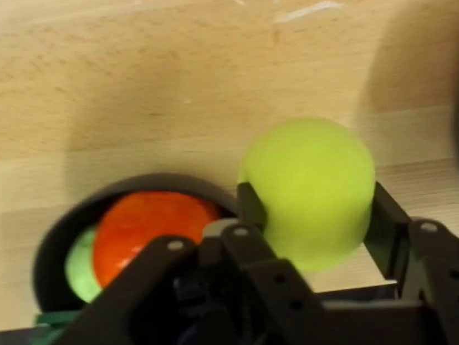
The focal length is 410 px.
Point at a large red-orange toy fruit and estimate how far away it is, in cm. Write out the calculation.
Pixel: (153, 213)
Edges: (93, 252), (203, 200)
Apparent span = √((203 − 93)² + (252 − 200)²) = 122 px
Real span ≈ 7.9 cm
Depth = focal length × real span ÷ apparent span = 410 × 7.9 ÷ 122 = 26.5 cm
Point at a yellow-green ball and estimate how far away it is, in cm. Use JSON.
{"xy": [308, 162], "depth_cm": 14.3}
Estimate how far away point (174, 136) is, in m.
0.295
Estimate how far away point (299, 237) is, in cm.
14.5
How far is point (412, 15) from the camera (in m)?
0.261
